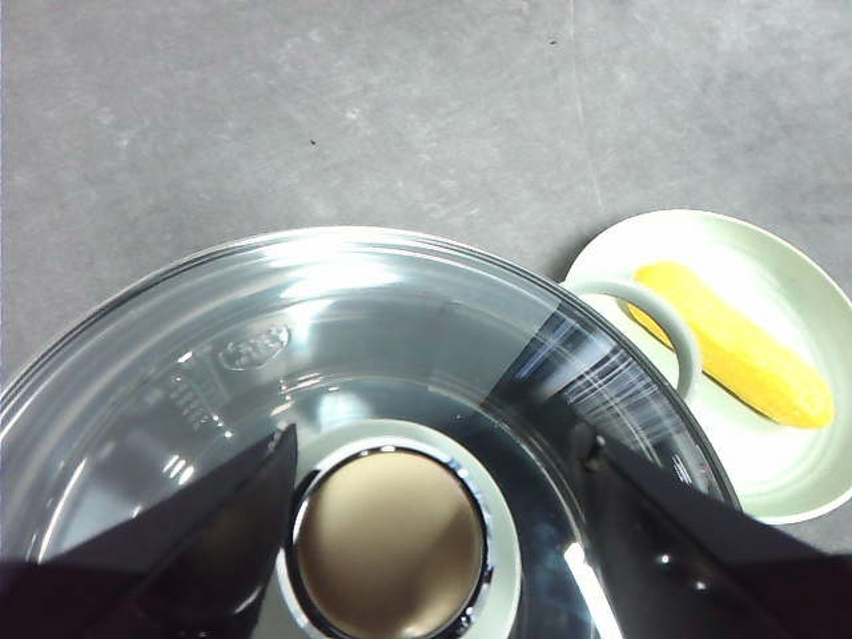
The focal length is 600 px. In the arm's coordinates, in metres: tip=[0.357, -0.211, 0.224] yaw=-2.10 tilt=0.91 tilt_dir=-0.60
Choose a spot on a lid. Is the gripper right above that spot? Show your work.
Lid: at (370, 338)
Spot straight below the gripper: (434, 485)
Gap right in the picture ≈ -0.018 m
Gap up in the picture ≈ 0.073 m
Picture right, in the arm's axes = (cos(yaw), sin(yaw)) = (cos(-2.10), sin(-2.10)) = (-0.505, -0.863)
Picture up, in the arm's axes = (-sin(yaw), cos(yaw)) = (0.863, -0.505)
Move = gap right × picture right + gap up × picture up = -0.018 × (-0.505, -0.863) + 0.073 × (0.863, -0.505) = (0.072, -0.021) m
Target = tip + move = (0.357, -0.211) + (0.072, -0.021) = (0.429, -0.232) m
Distance to move = √(0.072² + (-0.021)²) = 0.075 m
Lined up (within 0.02 m)? 0.075 ≥ 0.02, so no
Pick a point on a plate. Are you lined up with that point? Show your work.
Plate: at (791, 473)
Spot straight below the gripper: (434, 485)
Gap right in the picture ≈ 0.225 m
Gap up in the picture ≈ 0.069 m
Picture right, in the arm's axes = (cos(yaw), sin(yaw)) = (cos(-2.10), sin(-2.10)) = (-0.505, -0.863)
Picture up, in the arm's axes = (-sin(yaw), cos(yaw)) = (0.863, -0.505)
Move = gap right × picture right + gap up × picture up = 0.225 × (-0.505, -0.863) + 0.069 × (0.863, -0.505) = (-0.054, -0.229) m
Target = tip + move = (0.357, -0.211) + (-0.054, -0.229) = (0.303, -0.440) m
Distance to move = √((-0.054)² + (-0.229)²) = 0.235 m
Lined up (within 0.02 m)? 0.235 ≥ 0.02, so no
